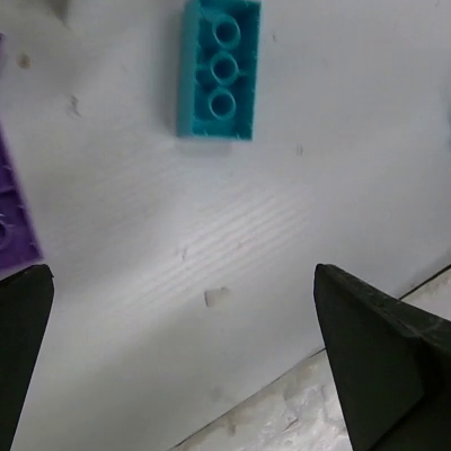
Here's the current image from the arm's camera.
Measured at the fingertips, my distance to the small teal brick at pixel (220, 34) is five inches.
